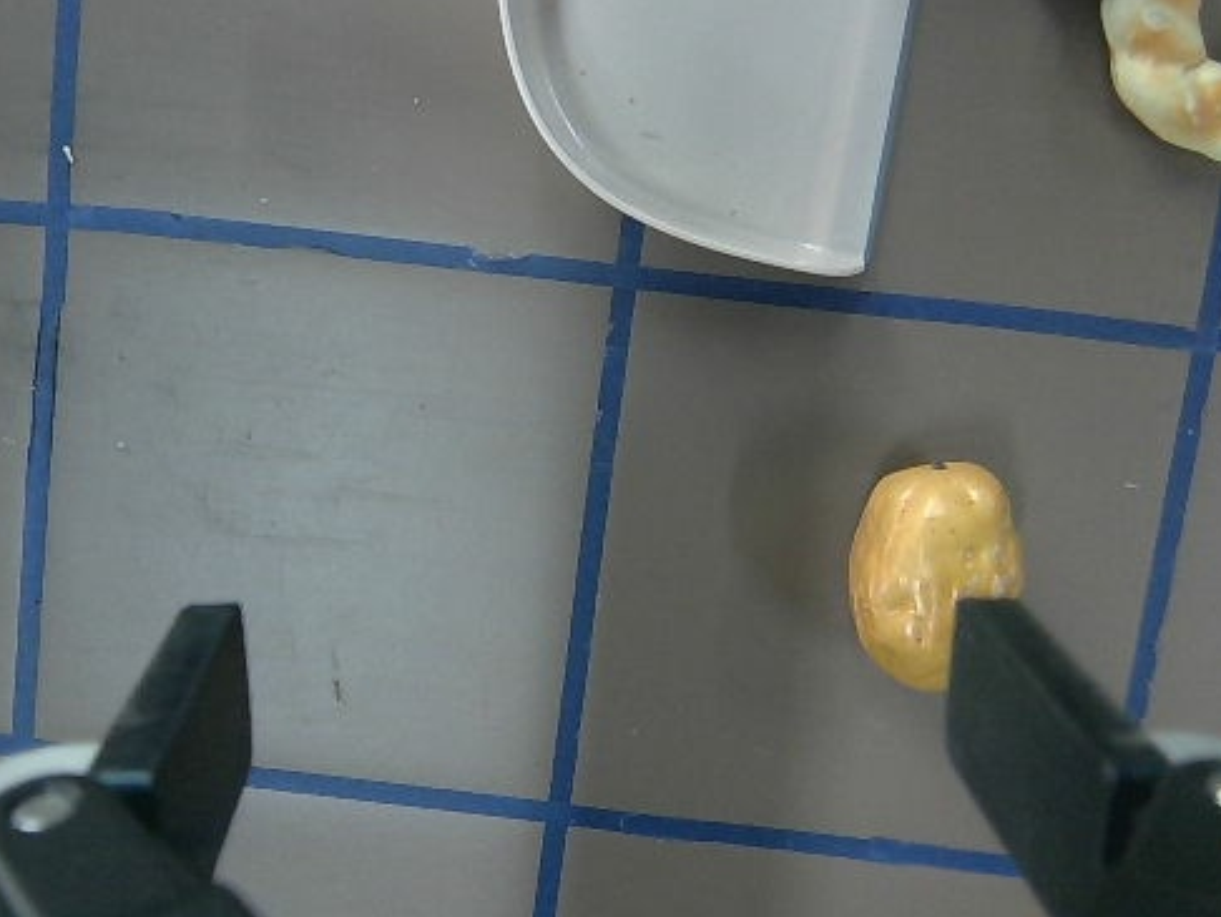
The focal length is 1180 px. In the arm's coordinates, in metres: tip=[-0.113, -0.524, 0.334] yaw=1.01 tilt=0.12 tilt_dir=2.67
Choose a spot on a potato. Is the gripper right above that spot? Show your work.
Potato: pixel (935, 569)
Going straight down, the gripper lands at: (568, 376)
Error right in the picture ≈ 0.136 m
Error up in the picture ≈ -0.068 m
Picture right, in the arm's axes = (cos(yaw), sin(yaw)) = (cos(1.01), sin(1.01)) = (0.532, 0.847)
Picture up, in the arm's axes = (-sin(yaw), cos(yaw)) = (-0.847, 0.532)
Move = error right × picture right + error up × picture up = 0.136 × (0.532, 0.847) + (-0.068) × (-0.847, 0.532) = (0.130, 0.079) m
Goal = tip + move = (-0.113, -0.524) + (0.130, 0.079) = (0.017, -0.445) m
Length of the move = √(0.130² + 0.079²) = 0.152 m
Lined up (within 0.02 m)? 0.152 ≥ 0.02, so no
